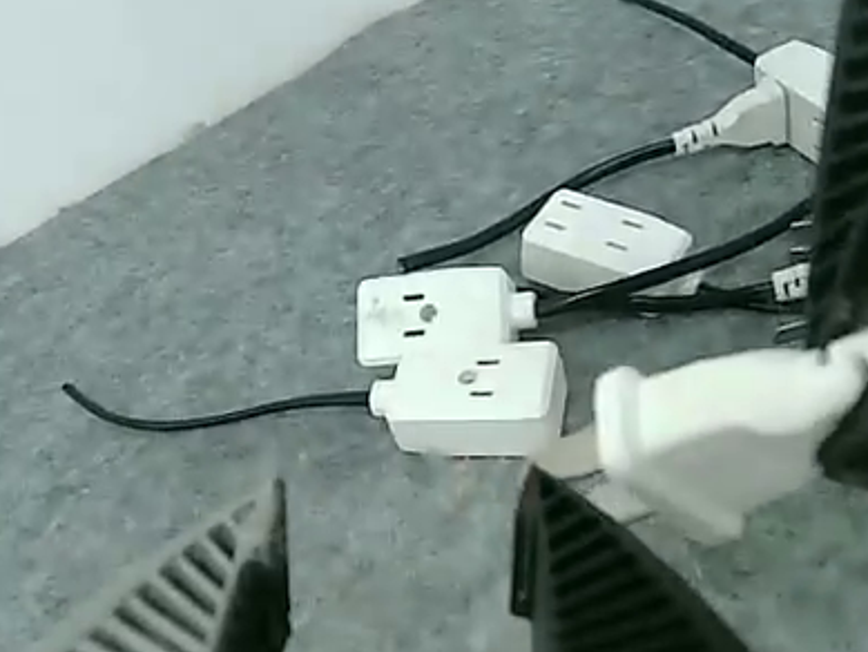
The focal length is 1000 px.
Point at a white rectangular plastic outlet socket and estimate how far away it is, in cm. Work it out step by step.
Location: (583, 242)
Opposite edges: (524, 227), (655, 267)
Apparent size = √((655 − 524)² + (267 − 227)²) = 137 px
Physical size ≈ 4.3 cm
Depth = focal length × physical size ÷ apparent size = 1000 × 4.3 ÷ 137 = 31.4 cm
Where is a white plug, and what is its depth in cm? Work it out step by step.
Location: (454, 403)
Opposite edges: (369, 399), (565, 399)
Apparent size = 565 − 369 = 196 px
Physical size ≈ 5.8 cm
Depth = focal length × physical size ÷ apparent size = 1000 × 5.8 ÷ 196 = 29.6 cm
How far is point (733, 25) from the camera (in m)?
0.423
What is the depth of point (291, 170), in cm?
43.6
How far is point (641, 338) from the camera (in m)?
0.307
